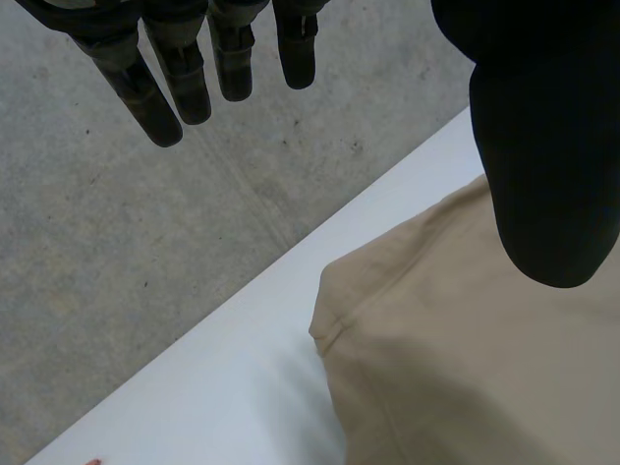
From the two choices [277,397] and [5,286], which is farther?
[5,286]

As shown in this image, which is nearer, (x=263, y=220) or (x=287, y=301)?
(x=287, y=301)

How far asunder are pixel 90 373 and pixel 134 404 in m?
0.11

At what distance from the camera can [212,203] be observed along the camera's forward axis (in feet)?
2.00

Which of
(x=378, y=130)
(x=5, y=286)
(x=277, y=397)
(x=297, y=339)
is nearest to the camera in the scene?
(x=277, y=397)

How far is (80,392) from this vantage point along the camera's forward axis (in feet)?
1.83

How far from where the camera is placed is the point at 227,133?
605 mm

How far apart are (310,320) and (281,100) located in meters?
0.38

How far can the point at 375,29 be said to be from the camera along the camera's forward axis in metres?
0.69

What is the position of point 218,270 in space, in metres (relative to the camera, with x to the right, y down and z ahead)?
(-0.148, 0.062, 0.624)

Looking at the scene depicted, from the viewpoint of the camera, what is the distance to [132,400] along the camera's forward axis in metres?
0.52

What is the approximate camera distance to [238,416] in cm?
35.9

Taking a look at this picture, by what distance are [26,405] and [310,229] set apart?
491 mm

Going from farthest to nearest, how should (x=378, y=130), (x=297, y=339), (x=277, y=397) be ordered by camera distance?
(x=378, y=130), (x=297, y=339), (x=277, y=397)

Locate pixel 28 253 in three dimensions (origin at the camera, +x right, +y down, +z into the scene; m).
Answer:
(-0.378, 0.028, 0.514)

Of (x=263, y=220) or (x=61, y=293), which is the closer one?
(x=61, y=293)

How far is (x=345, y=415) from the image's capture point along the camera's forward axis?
0.29 meters

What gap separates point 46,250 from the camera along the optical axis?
52.2 cm

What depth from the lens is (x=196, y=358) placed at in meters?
0.52

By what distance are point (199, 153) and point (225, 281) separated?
0.21 metres

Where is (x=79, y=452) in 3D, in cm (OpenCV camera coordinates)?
(-28.8, 27.5, 47.4)

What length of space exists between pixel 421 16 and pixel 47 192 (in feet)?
2.30

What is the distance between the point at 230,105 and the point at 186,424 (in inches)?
17.63
